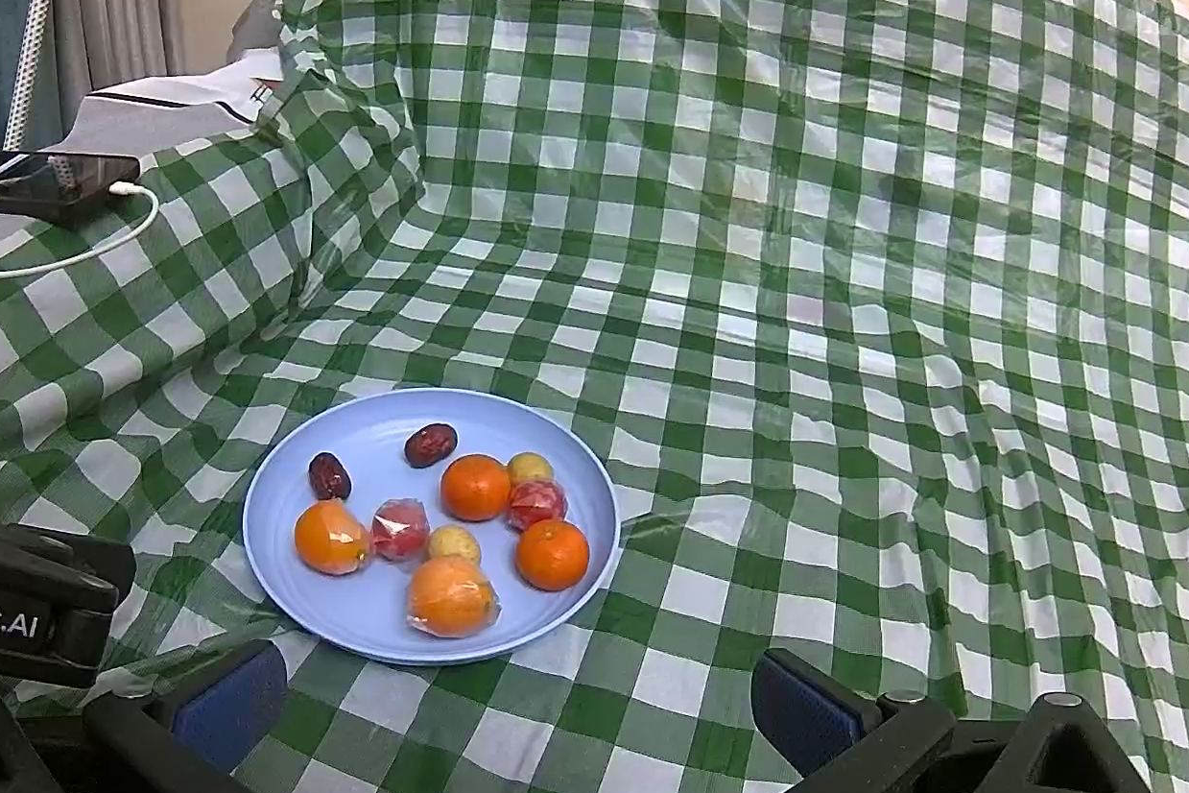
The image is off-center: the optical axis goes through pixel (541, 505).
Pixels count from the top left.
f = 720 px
<question>In the camera's frame, with x right, y down, z forward, what is the (x, y, z) position of the black phone in centimeters?</question>
<answer>[-28.6, -18.1, 34.9]</answer>
